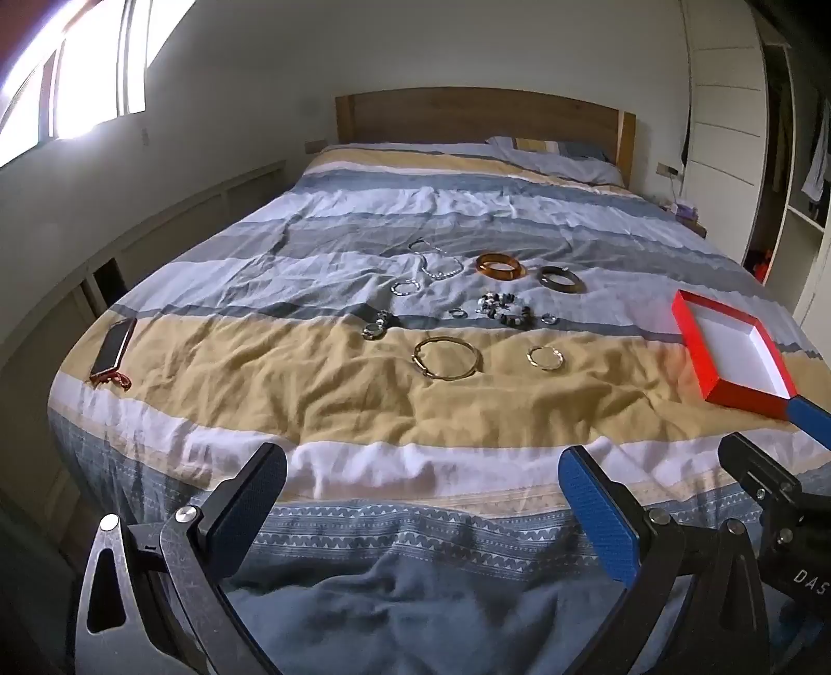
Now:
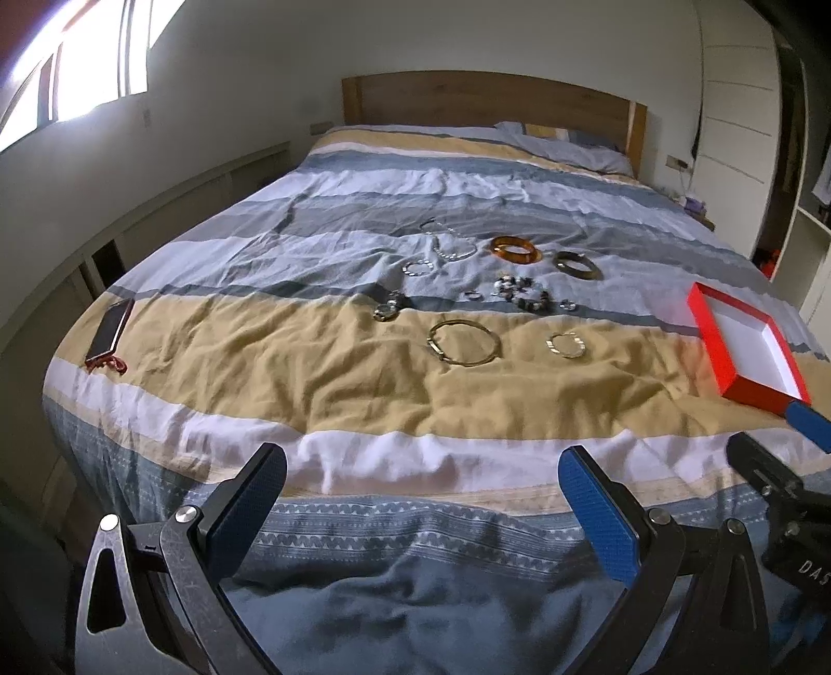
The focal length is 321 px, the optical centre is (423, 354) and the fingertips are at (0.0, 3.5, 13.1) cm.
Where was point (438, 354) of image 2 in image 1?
[422, 369]
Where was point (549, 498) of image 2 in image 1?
[522, 501]
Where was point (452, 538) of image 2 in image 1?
[428, 537]
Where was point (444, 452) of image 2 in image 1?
[425, 460]
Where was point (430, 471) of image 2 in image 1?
[411, 477]
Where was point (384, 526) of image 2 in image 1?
[368, 527]
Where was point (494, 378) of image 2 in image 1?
[473, 391]
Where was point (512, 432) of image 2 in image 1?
[488, 441]
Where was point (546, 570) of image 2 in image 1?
[520, 569]
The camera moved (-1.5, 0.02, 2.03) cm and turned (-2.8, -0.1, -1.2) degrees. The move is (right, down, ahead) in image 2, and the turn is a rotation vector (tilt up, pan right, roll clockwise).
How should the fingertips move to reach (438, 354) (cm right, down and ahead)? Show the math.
In image 1: (422, 369)
Lens distortion: small
Corrected for the turn = (422, 369) rotated by (2.8, 0.1, 1.2) degrees = (422, 353)
Shift in x = 422 - 438 = -16 px
Pixels from centre = 422 - 423 = -1 px
Depth = (focal length * move right - pixels from centre * move ahead) / shift = (321 * (-1.5) - (-1) * 2.03) / (-16) = (-481.5 - (-2.03)) / (-16) = -479.47 / (-16) = 30.0 cm
Right of the camera = (x - centre x) * depth / focal length = (438 - 423) * 30.0 / 321 = 1.4 cm
Down from the camera = (y - centre y) * depth / focal length = (354 - 354) * 30.0 / 321 = 0.0 cm
Offset = (right, down, depth) - fingertips = (1.4, 0.0, 30.0) - (0.0, 3.5, 13.1) = (1.4, -3.5, 16.9) cm
Between the fingers? no
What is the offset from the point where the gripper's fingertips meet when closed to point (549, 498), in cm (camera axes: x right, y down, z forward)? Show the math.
In image 1: (522, 501)
Lens distortion: too large to triangulate
Depth by eye ≈ 18.3 cm
Right of the camera ≈ 8.3 cm
Down from the camera ≈ 9.5 cm
Offset = (right, down, depth) - fingertips = (8.3, 9.5, 18.3) - (0.0, 3.5, 13.1) = (8.3, 6.0, 5.2) cm
Between the fingers? no
